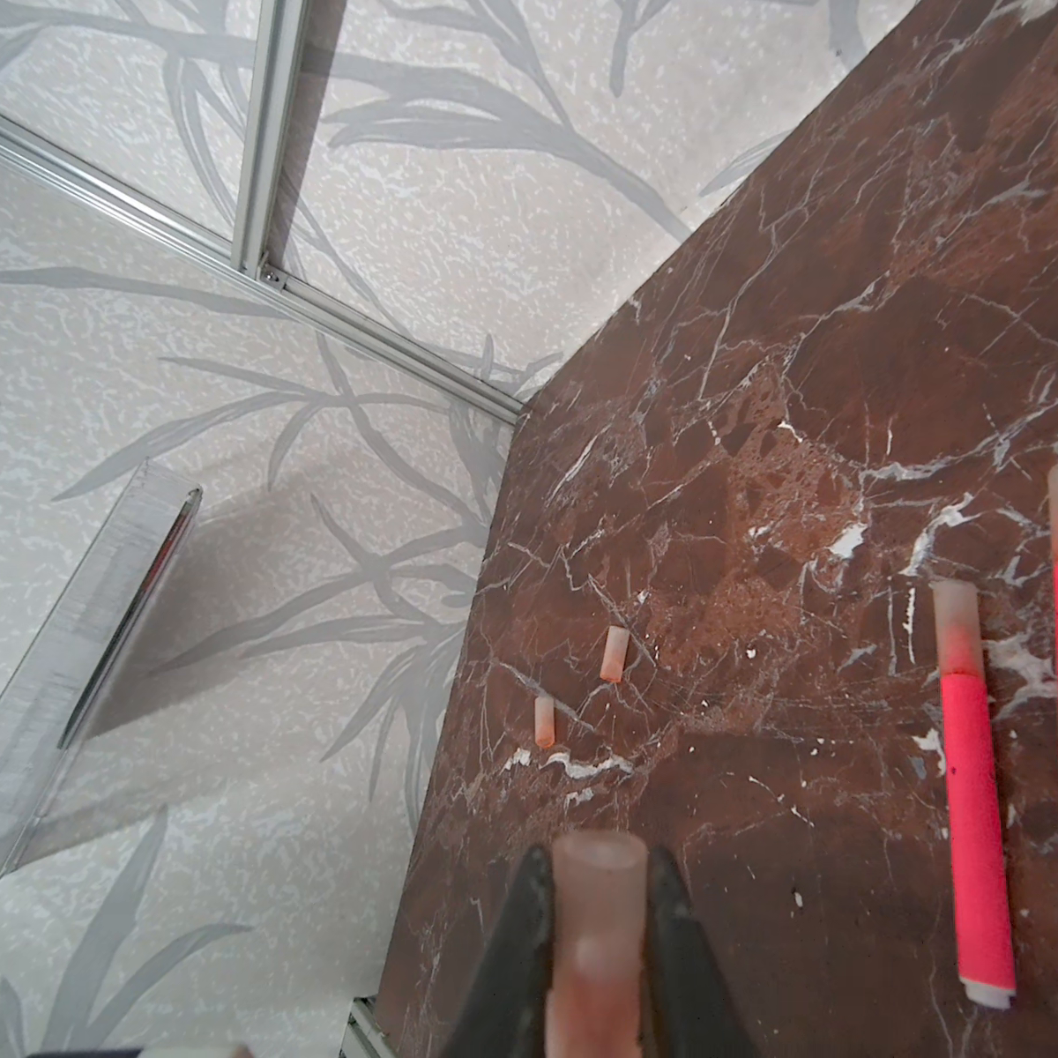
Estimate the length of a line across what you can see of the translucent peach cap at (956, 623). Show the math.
Physical span: about 3.5 cm
Edges: (953, 580), (961, 674)
Apparent span = sqrt((961 - 953)^2 + (674 - 580)^2) = 94 px
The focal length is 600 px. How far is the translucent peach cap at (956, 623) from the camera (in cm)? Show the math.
Distance = focal length * physical span / apparent span = 600 * 3.5 / 94 = 22.3 cm
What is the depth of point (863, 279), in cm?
36.2
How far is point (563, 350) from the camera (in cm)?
82.4
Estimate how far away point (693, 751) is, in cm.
34.7
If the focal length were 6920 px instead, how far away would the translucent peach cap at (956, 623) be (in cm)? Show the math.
Distance = focal length * physical span / apparent span = 6920 * 3.5 / 94 = 257.7 cm
